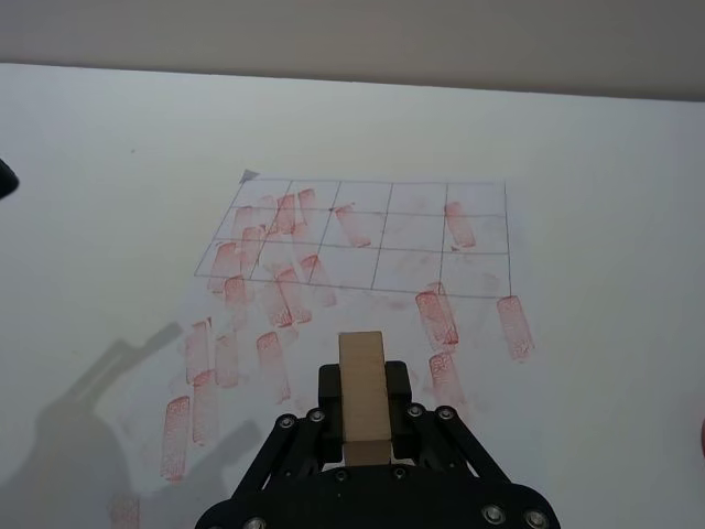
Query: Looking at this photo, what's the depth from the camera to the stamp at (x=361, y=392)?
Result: About 16.0 centimeters
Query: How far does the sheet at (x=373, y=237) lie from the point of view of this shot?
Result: About 28.0 centimeters
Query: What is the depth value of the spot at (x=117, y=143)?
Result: About 37.6 centimeters
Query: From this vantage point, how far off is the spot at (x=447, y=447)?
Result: About 13.9 centimeters
